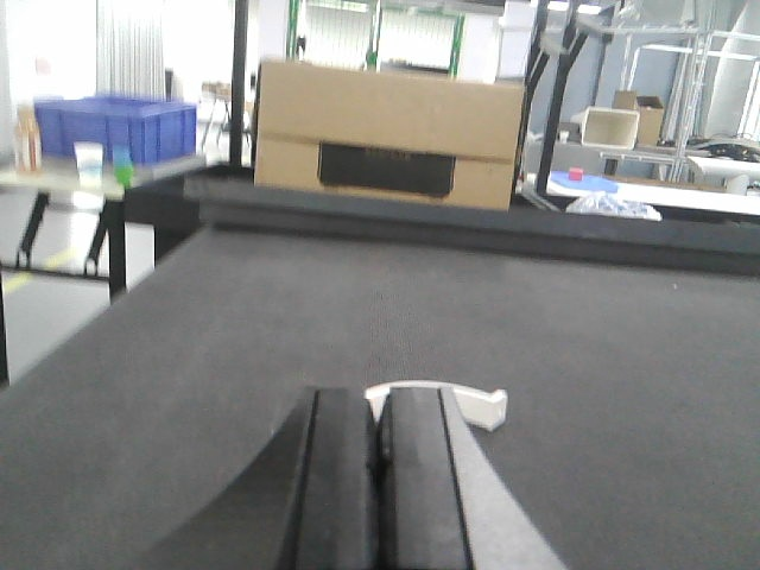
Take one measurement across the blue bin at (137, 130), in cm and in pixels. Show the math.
Actual size ≈ 45.6 cm
Edge pixels: (38, 122), (195, 136)
Apparent size = √((195 - 38)² + (136 - 122)²) = 158 px
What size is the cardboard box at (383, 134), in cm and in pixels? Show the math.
Actual size ≈ 46.5 cm
Edge pixels: (257, 122), (514, 148)
Apparent size = √((514 - 257)² + (148 - 122)²) = 258 px
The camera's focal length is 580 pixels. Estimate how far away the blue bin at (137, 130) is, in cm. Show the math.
Depth = focal length × actual size / apparent size = 580 × 45.6 / 158 = 167.4 cm
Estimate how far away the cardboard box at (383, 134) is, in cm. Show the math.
Depth = focal length × actual size / apparent size = 580 × 46.5 / 258 = 104.5 cm
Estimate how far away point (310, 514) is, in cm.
7.9
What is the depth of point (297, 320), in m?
0.681
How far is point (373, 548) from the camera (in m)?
0.077
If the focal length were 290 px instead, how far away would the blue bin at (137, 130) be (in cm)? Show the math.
Depth = focal length × actual size / apparent size = 290 × 45.6 / 158 = 83.7 cm
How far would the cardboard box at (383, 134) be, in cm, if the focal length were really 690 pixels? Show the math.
Depth = focal length × actual size / apparent size = 690 × 46.5 / 258 = 124.4 cm
